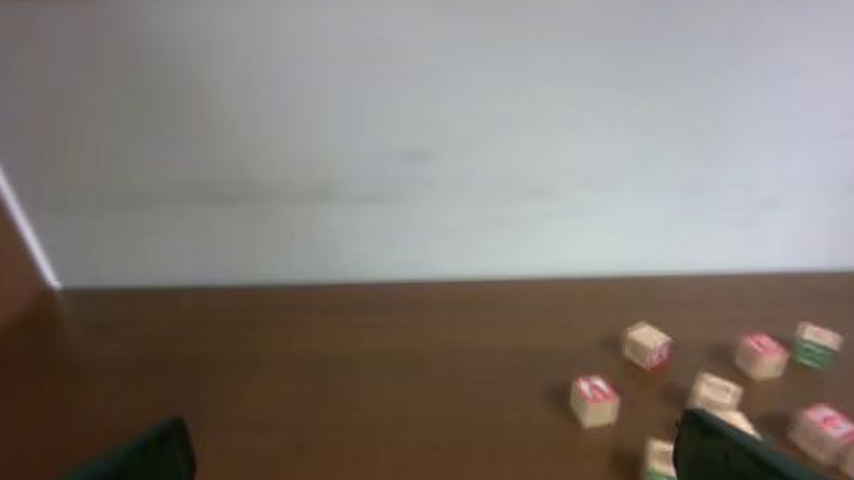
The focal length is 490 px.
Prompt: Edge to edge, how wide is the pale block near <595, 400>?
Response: 4.3 cm

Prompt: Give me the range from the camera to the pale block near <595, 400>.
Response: 43.0 cm

